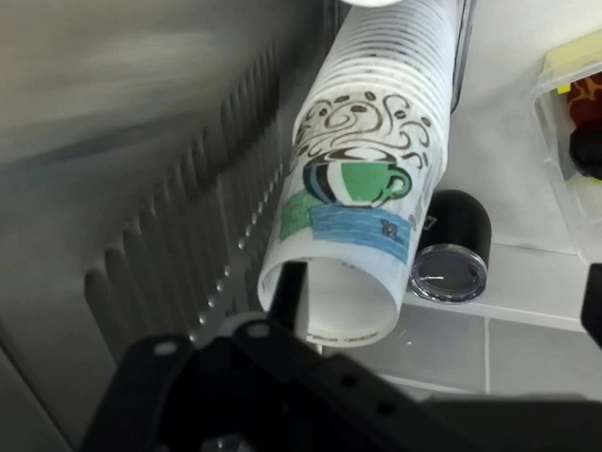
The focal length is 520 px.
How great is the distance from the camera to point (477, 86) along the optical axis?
19.41 inches

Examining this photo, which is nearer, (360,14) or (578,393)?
(360,14)

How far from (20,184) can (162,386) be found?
74 millimetres

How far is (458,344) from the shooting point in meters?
0.529

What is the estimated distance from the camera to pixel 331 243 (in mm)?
204

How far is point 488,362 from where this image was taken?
510 millimetres

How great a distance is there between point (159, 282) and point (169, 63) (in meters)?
0.089

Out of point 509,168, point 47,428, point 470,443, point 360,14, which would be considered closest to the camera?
point 470,443

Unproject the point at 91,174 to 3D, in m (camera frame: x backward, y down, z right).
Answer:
(-0.168, -0.016, -0.065)

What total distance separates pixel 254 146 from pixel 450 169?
0.318 meters

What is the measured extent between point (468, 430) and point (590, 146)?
1.453 feet

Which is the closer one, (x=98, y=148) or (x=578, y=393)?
(x=98, y=148)

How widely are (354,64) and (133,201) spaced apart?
0.491ft

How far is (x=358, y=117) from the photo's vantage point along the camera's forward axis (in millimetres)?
248

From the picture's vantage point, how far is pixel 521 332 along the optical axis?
535 mm

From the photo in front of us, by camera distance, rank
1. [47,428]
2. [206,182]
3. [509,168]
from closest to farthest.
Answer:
[47,428]
[206,182]
[509,168]

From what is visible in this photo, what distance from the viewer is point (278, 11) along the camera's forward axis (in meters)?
0.309

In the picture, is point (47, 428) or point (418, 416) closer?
point (418, 416)

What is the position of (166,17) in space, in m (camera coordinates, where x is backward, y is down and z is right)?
(-0.195, -0.076, -0.049)

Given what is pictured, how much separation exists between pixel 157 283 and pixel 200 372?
0.117 meters

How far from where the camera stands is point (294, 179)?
0.240 meters

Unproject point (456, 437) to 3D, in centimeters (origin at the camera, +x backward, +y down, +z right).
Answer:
(-7.4, 3.1, 2.3)

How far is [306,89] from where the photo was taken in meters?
0.395
